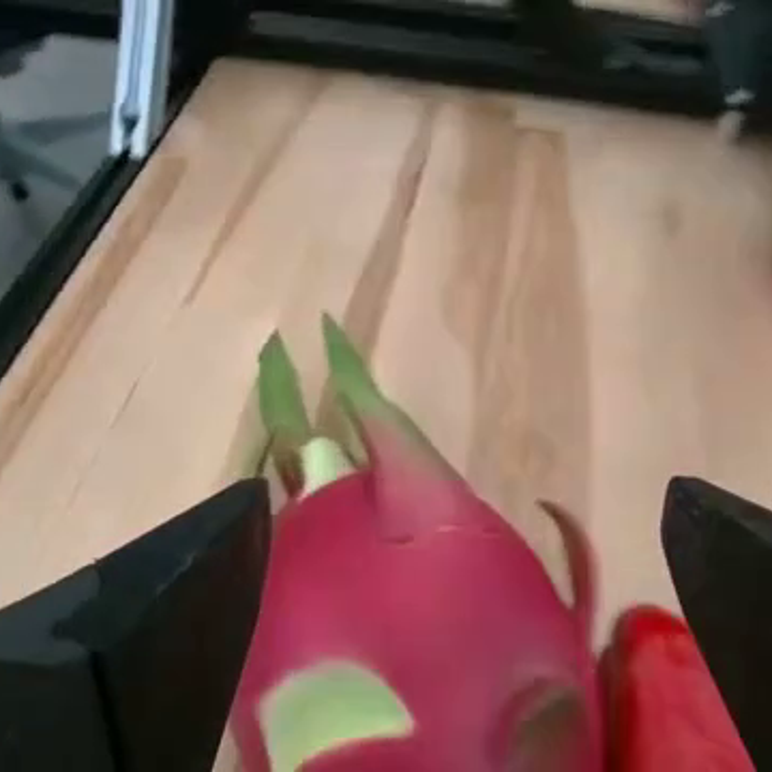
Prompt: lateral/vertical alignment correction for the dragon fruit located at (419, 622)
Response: 0.7 centimetres left, 4.3 centimetres down

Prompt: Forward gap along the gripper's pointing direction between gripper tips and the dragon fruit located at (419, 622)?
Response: 2.5 centimetres

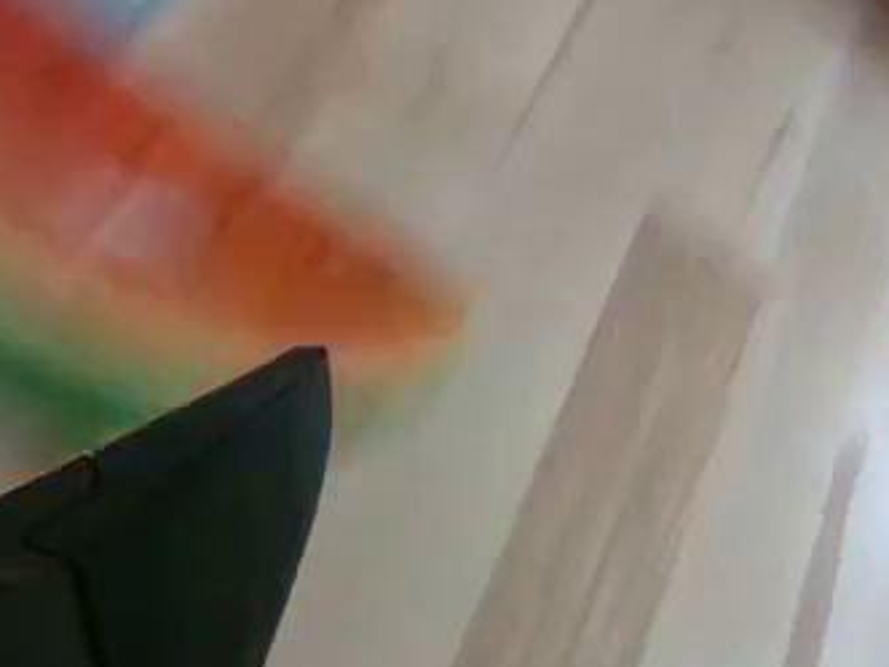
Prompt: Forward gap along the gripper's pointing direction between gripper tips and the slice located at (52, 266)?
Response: 6.1 centimetres

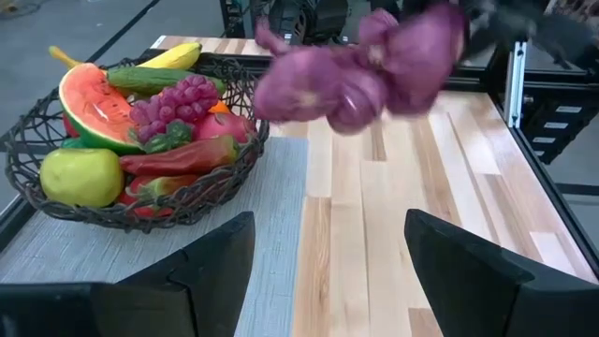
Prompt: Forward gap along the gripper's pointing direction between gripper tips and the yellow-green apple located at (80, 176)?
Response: 18.8 centimetres

